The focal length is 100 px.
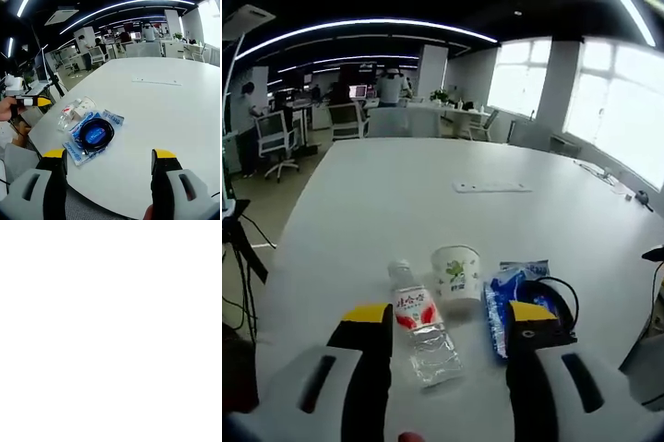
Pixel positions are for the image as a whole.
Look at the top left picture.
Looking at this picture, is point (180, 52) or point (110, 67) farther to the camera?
point (180, 52)

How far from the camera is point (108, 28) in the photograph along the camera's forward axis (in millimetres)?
2541

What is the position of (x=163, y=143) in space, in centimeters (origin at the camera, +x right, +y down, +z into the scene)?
(15.2, 9.6, 23.7)

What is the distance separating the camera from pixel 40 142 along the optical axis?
353mm

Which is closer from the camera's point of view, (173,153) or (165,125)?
(173,153)

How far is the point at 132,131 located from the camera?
0.301m

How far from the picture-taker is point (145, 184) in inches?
6.66

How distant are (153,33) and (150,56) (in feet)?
5.643

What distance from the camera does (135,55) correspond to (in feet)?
3.356

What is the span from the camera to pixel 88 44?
2.865m

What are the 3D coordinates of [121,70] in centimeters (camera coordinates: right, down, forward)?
(9.4, -31.0, 72.0)

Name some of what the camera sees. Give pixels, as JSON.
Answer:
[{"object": "coiled black cable", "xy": [97, 132]}]

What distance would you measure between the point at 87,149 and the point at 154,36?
2.877 meters

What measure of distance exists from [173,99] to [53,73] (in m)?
0.803

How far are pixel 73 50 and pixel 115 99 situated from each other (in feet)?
16.887

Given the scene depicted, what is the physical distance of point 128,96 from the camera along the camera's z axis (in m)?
0.447

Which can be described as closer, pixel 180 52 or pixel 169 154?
pixel 169 154

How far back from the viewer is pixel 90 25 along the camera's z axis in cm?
363.6
